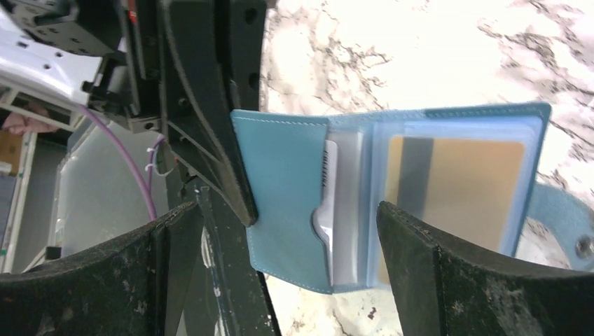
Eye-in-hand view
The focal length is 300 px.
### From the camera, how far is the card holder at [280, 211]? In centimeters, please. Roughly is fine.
16 cm

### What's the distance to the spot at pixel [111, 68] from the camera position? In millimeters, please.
364 mm

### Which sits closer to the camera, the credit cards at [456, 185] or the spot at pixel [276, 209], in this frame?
The credit cards at [456, 185]

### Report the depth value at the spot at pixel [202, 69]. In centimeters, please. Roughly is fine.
15 cm

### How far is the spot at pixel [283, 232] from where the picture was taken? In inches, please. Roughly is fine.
7 in

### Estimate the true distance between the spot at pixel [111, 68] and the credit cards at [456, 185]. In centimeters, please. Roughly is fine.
40 cm

